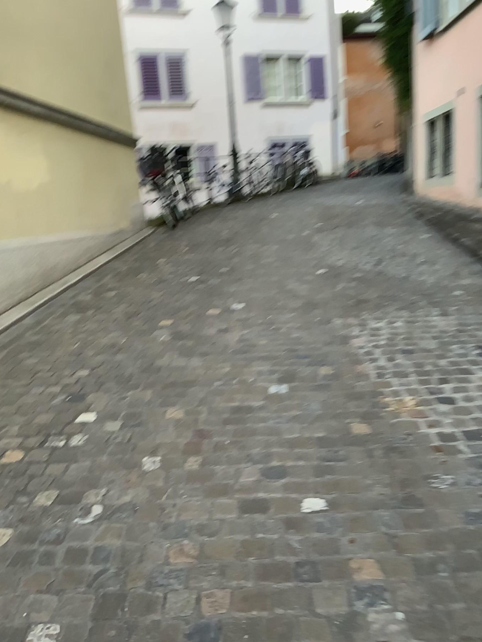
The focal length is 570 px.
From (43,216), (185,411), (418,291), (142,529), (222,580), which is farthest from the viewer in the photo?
(43,216)

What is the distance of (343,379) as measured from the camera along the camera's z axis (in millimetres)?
2966

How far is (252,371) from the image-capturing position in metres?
3.14

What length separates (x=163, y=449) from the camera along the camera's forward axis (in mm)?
2407

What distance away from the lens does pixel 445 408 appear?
2.59 m

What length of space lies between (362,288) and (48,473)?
3042mm

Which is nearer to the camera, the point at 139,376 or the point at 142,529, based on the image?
the point at 142,529

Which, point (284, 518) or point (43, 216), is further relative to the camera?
point (43, 216)

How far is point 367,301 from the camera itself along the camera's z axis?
4.25 meters

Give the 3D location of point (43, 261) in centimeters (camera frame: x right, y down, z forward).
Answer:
(-168, -50, 483)

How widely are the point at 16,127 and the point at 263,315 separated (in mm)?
2538

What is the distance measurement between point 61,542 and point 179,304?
2672 millimetres

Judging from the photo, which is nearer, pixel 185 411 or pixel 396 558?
pixel 396 558

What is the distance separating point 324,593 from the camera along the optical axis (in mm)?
1612

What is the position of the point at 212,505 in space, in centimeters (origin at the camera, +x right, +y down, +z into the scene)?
(-10, 66, 203)

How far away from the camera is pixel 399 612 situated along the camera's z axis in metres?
1.54

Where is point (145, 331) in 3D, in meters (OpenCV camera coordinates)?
(-0.65, 0.07, 3.87)

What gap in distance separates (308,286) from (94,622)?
3534mm

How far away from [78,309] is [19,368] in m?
1.15

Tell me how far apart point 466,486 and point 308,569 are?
708 mm

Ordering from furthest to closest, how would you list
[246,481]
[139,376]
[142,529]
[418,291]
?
[418,291] → [139,376] → [246,481] → [142,529]

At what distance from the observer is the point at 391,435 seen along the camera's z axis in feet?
7.89

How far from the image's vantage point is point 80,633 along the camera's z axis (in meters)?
1.53
